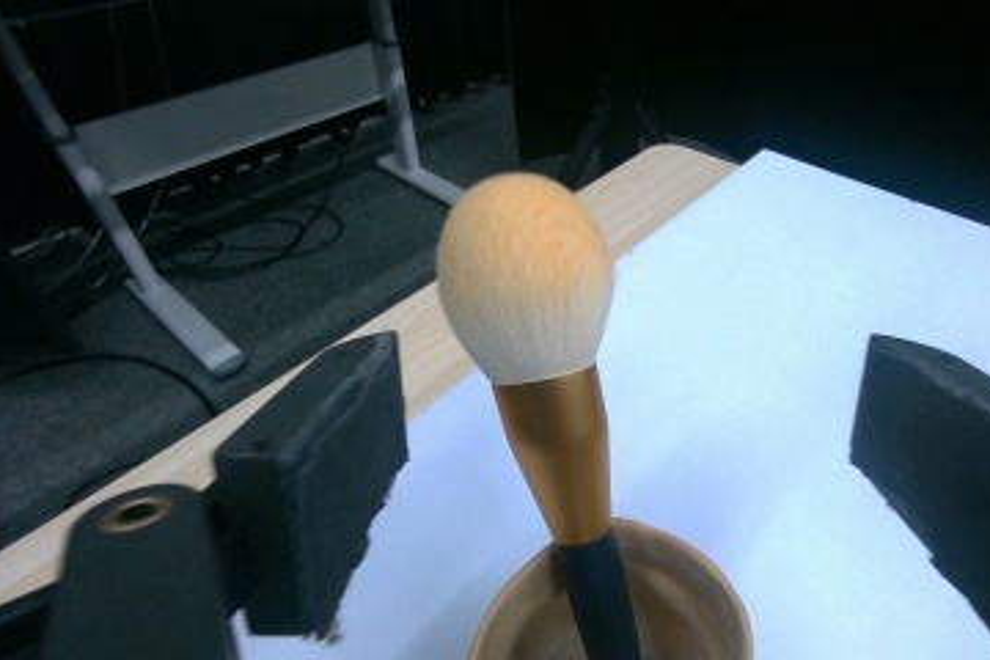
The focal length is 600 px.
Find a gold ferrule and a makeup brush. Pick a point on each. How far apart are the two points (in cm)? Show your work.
Gold ferrule: at (551, 408), depth ≈ 15.0 cm
Makeup brush: at (523, 257), depth ≈ 14.1 cm
Difference in the image plane ≈ 3.7 cm
Depth difference = 15.0 - 14.1 = 0.9 cm
Straight-line distance = √(difference in the image plane² + depth difference²) = √(3.7² + 0.9²) = 3.8 cm
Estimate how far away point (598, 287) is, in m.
0.148
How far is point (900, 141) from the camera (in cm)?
62.8
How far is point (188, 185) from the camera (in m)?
1.764
